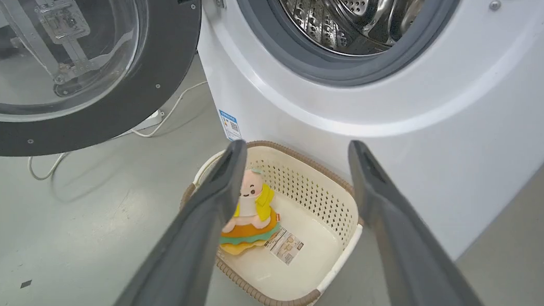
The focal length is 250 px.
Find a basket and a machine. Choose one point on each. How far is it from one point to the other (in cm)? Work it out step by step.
Basket: at (285, 281), depth ≈ 47.9 cm
Machine: at (433, 52), depth ≈ 28.2 cm
Difference across the image ≈ 41.0 cm
Depth difference = 47.9 - 28.2 = 19.7 cm
Distance = √(difference across the image² + depth difference²) = √(41.0² + 19.7²) = 45.5 cm
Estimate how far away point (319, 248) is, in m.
0.519
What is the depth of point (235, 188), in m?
0.091
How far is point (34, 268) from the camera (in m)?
0.536
